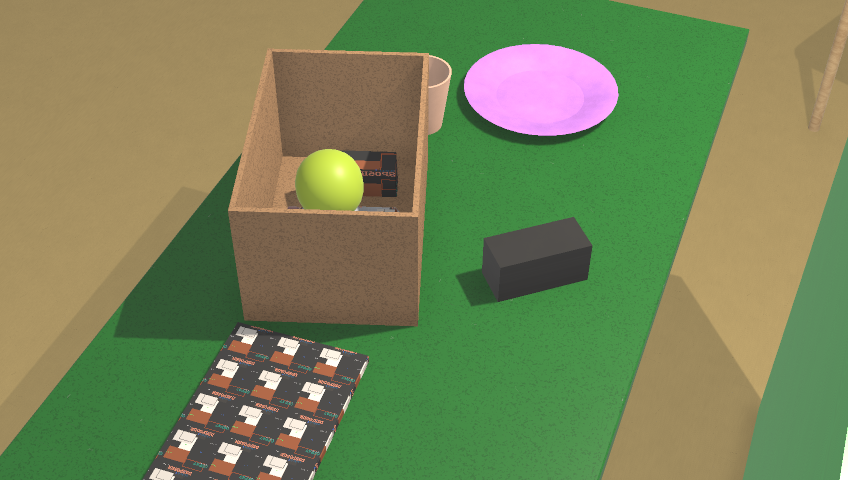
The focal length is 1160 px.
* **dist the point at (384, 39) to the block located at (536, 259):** 57 centimeters
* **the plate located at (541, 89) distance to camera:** 165 centimeters
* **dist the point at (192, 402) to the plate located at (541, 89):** 71 centimeters
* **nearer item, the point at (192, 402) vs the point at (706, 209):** the point at (192, 402)
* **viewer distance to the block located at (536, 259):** 133 centimeters
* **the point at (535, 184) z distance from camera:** 151 centimeters
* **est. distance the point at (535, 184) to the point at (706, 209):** 136 centimeters
